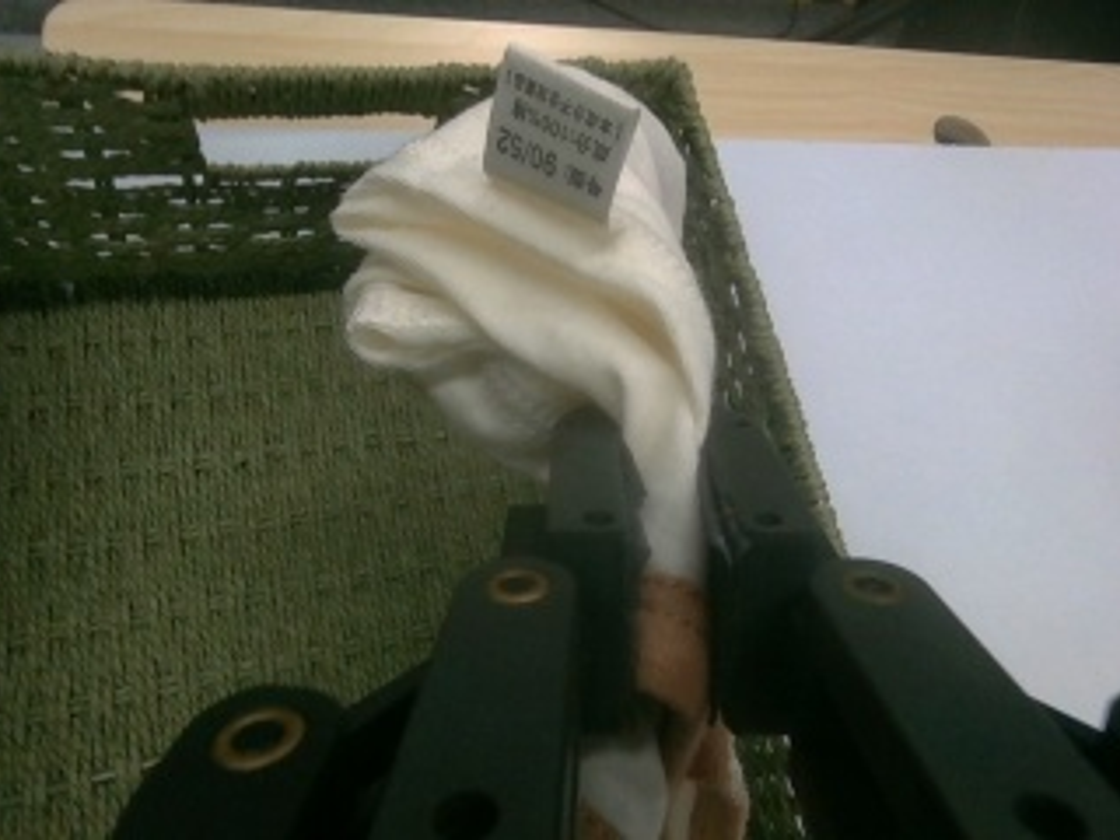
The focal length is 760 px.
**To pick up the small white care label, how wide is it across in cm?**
1.8 centimeters

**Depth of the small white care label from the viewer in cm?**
9.7 centimeters

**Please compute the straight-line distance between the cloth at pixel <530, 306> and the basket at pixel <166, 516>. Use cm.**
23.4 centimeters

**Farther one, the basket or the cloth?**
the basket

